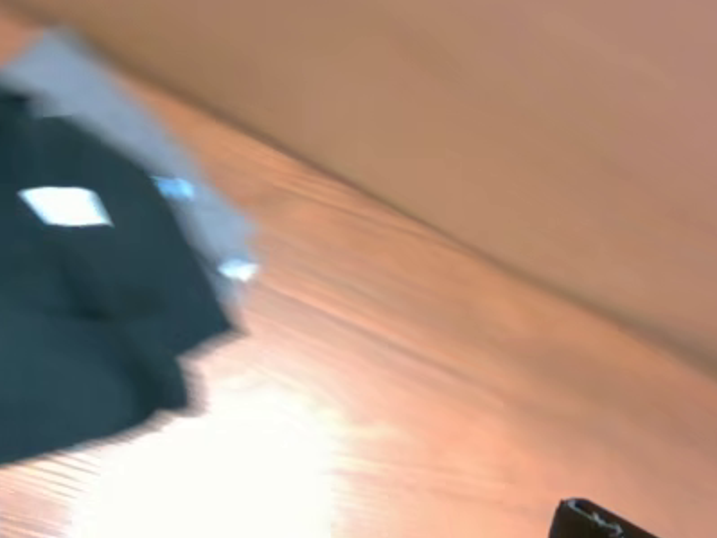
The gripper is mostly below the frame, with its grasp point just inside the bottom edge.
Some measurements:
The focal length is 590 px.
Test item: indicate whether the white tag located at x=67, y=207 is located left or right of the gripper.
left
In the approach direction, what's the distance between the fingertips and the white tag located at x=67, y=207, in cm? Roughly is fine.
roughly 27 cm
